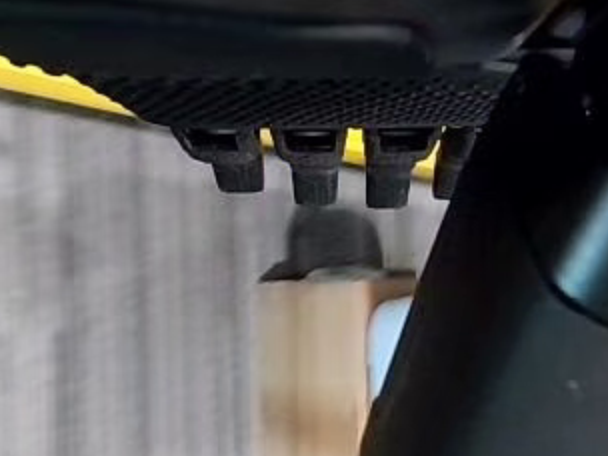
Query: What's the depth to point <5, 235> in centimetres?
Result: 62.5
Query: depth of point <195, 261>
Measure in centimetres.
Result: 75.9
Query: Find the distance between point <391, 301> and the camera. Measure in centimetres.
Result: 64.9
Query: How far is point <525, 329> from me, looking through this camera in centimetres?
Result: 5.0
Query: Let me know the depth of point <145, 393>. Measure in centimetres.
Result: 70.8
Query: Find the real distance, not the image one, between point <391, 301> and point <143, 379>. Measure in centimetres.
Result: 29.8
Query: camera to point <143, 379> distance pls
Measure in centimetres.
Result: 70.7
